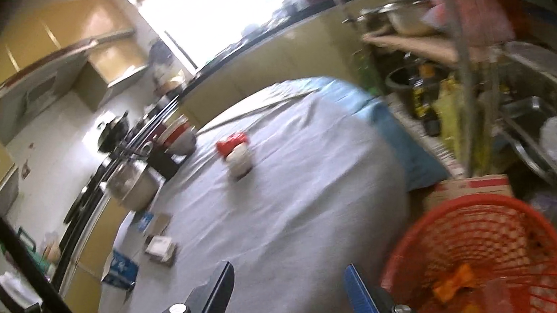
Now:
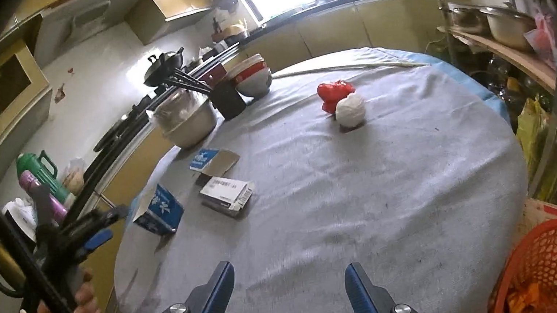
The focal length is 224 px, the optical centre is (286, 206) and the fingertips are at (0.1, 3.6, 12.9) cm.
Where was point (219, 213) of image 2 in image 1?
[159, 264]
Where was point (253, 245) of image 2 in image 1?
[178, 284]
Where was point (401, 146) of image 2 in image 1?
[274, 182]
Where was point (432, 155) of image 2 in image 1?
[296, 183]
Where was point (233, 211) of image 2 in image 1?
[164, 261]
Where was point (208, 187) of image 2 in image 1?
[150, 245]
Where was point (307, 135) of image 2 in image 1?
[215, 188]
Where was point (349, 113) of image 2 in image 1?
[235, 165]
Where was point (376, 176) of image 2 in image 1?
[253, 214]
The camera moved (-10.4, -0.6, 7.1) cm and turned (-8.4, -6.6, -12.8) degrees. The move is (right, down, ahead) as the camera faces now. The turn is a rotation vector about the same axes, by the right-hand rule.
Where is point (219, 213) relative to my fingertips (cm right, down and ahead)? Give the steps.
Match in image 1: (159, 264)
Lens distortion: too large to triangulate
Estimated depth ≈ 31.5 cm
Right of the camera ≈ -9.7 cm
Down from the camera ≈ 1.0 cm
Offset = (right, down, depth) - fingertips = (-9.7, 1.0, 31.5) - (0.1, 3.6, 12.9) = (-9.8, -2.6, 18.6) cm
Between the fingers? no
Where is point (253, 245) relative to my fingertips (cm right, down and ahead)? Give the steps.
Match in image 1: (178, 284)
Lens distortion: too large to triangulate
Estimated depth ≈ 24.6 cm
Right of the camera = (x - centre x) × depth / focal length = (253 - 286) × 24.6 / 224 = -3.6 cm
Down from the camera = (y - centre y) × depth / focal length = (245 - 206) × 24.6 / 224 = 4.3 cm
Offset = (right, down, depth) - fingertips = (-3.6, 4.3, 24.6) - (0.1, 3.6, 12.9) = (-3.7, 0.7, 11.7) cm
Between the fingers? no
